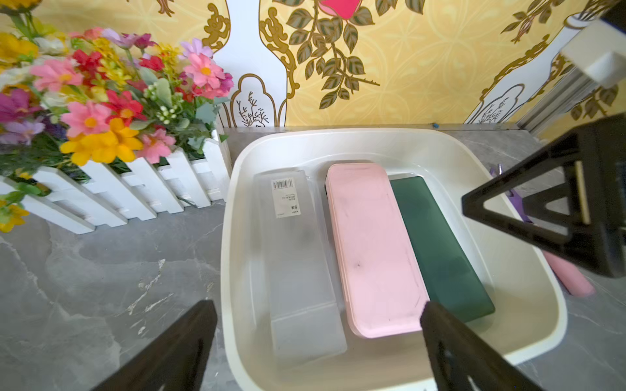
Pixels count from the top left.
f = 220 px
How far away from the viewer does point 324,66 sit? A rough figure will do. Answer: 37 centimeters
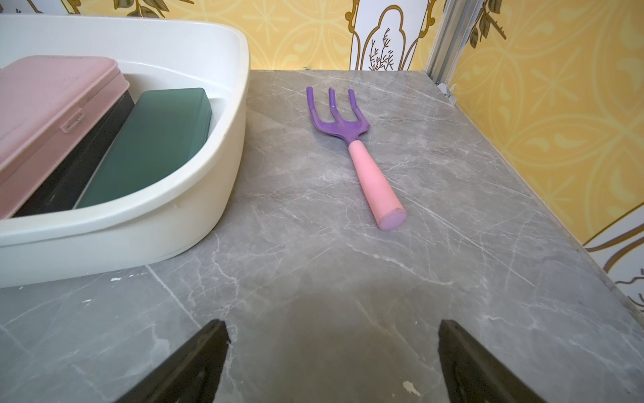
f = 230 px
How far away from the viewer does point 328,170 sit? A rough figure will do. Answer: 25 centimeters
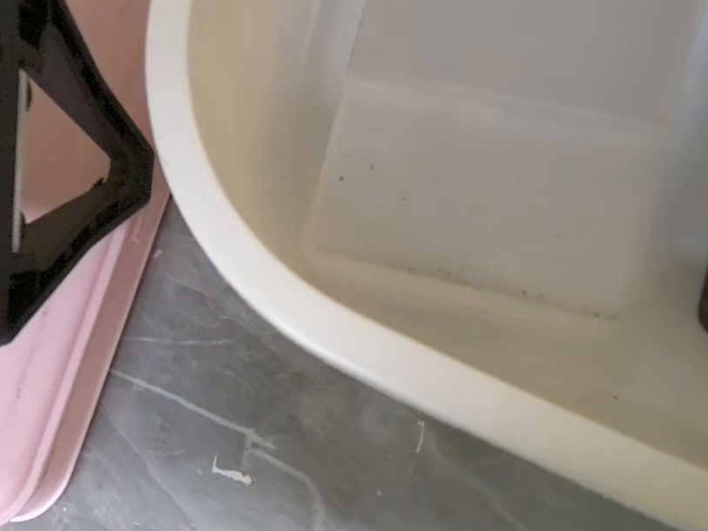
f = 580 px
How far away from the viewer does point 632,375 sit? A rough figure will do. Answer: 18 centimeters
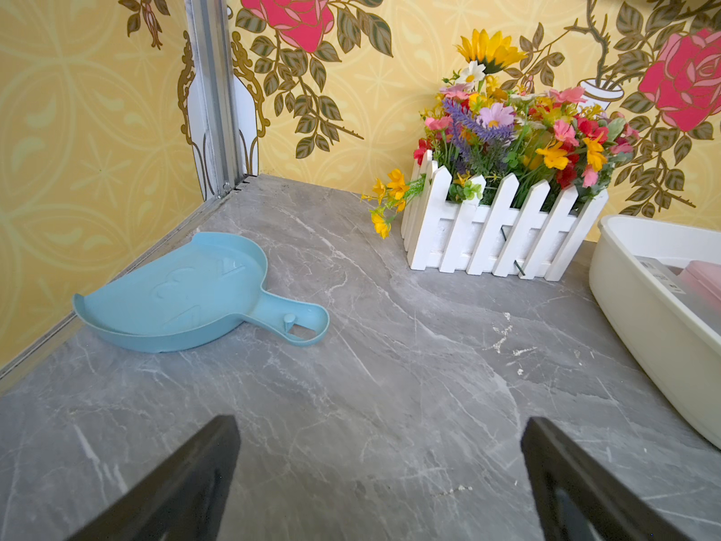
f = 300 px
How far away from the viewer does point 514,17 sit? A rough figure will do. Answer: 38 centimeters
